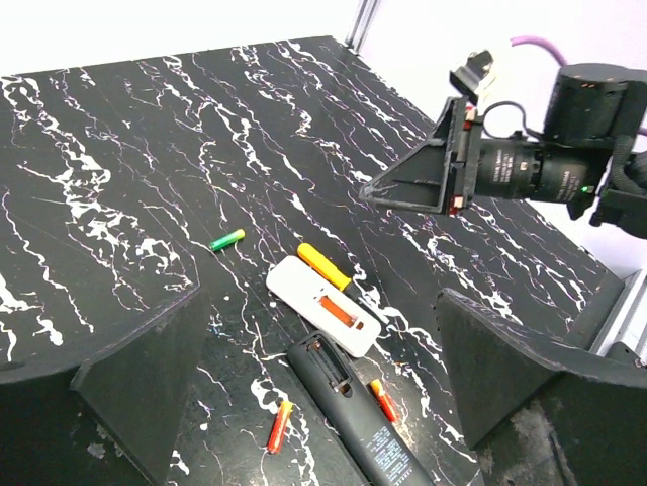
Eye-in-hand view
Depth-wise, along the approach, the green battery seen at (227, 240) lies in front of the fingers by 20.9 centimetres.
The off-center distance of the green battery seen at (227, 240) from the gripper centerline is 10.8 centimetres left.
